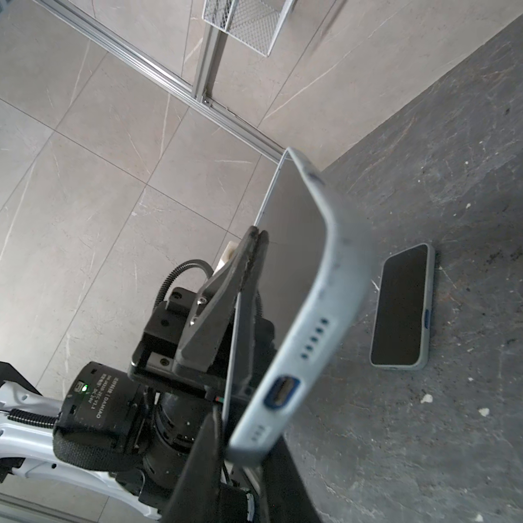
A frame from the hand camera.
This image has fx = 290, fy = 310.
Operator: What length does the phone at <403, 309> have? [millimetres] Tell me briefly.
Robot: Somewhere around 147 millimetres.
Operator: Before I do anything, I need to know how wide the phone at <403, 309> is. [millimetres] Tell me briefly.
Robot: 68 millimetres, roughly.
Operator: How much distance separates the camera from the phone at <403, 309>? [millimetres] Answer in a sentence.
Robot: It's roughly 353 millimetres from the lens.
